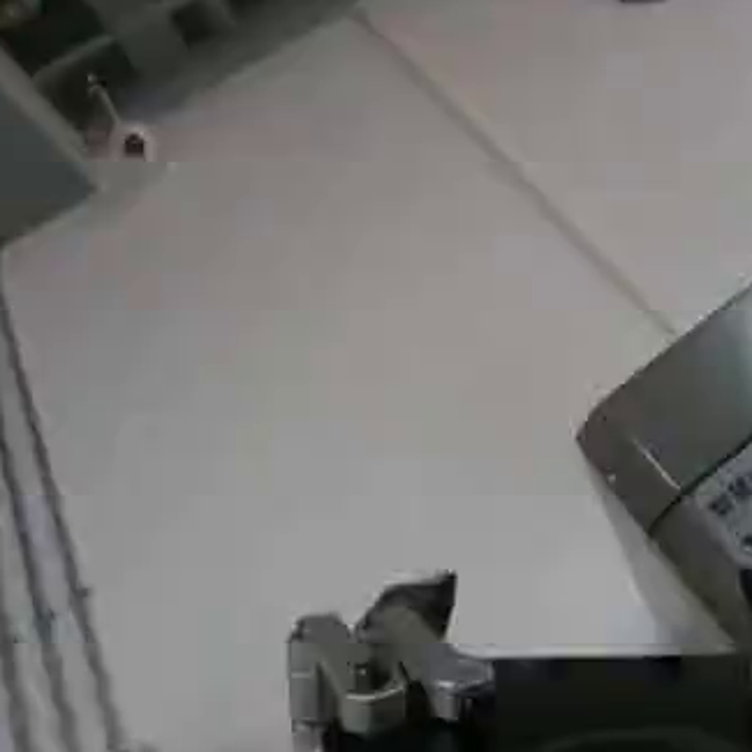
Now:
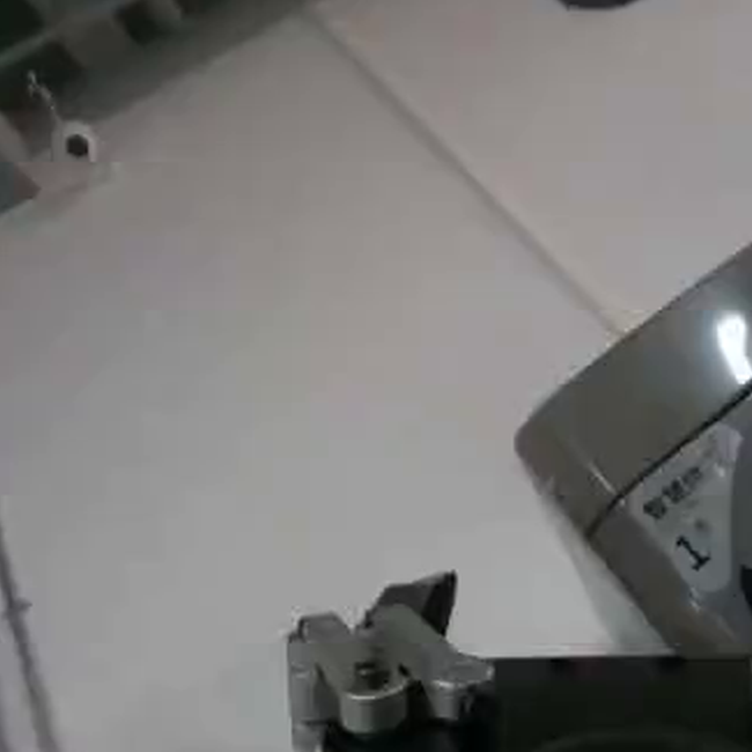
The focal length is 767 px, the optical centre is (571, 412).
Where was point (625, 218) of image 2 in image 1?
[673, 213]
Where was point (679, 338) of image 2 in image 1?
[740, 336]
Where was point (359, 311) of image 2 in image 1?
[408, 306]
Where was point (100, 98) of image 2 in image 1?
[156, 98]
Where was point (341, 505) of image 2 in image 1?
[391, 498]
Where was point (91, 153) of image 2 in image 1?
[147, 152]
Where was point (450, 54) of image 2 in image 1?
[495, 50]
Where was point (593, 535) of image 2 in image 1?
[656, 533]
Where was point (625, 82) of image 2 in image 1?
[672, 75]
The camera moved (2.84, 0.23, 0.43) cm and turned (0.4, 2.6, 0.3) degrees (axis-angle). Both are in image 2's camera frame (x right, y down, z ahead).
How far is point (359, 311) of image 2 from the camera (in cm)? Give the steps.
In image 1: (408, 306)
Lens distortion: small
Without the rotation = (408, 306) rotated by (-0.4, -2.6, -0.3) degrees = (371, 311)
Parallax in x = 371 - 359 = 12 px
Pixels from centre = 371 - 571 = -200 px
Depth = (focal length * move right - pixels from centre * move ahead) / parallax = (767 * 2.84 - (-200) * 0.43) / 12 = (2178.28 - (-86)) / 12 = 2264.28 / 12 = 188.7 cm
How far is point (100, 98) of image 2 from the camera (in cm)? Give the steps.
In image 1: (156, 98)
Lens distortion: small
Without the rotation = (156, 98) rotated by (-0.4, -2.6, -0.3) degrees = (109, 98)
Parallax in x = 109 - 100 = 9 px, too small to triangulate
Estimated depth ~ 251.7 cm
